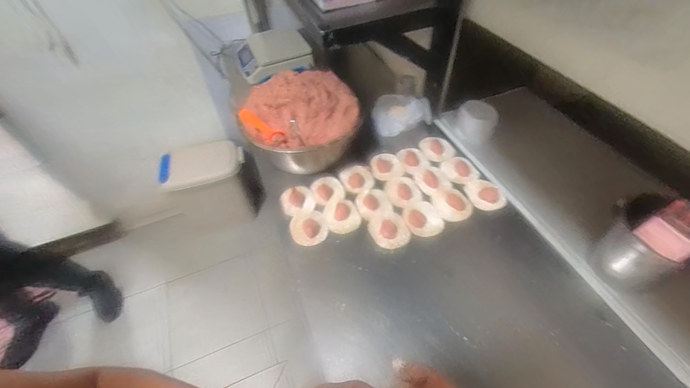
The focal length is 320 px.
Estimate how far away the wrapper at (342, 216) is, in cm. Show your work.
Edges: (324, 217), (361, 217)
Actual size ≈ 7.9 cm
Size in the image = 361 - 324 = 37 px
Depth = focal length · actual size / size in the image = 320 · 7.9 / 37 = 68.3 cm
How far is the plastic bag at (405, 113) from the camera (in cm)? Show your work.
Edges: (371, 116), (431, 116)
Actual size ≈ 15.5 cm
Size in the image = 431 - 371 = 60 px
Depth = focal length · actual size / size in the image = 320 · 15.5 / 60 = 82.7 cm
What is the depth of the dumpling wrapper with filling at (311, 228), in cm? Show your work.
Edges: (288, 228), (328, 228)
Actual size ≈ 8.1 cm
Size in the image = 328 - 288 = 40 px
Depth = focal length · actual size / size in the image = 320 · 8.1 / 40 = 64.8 cm
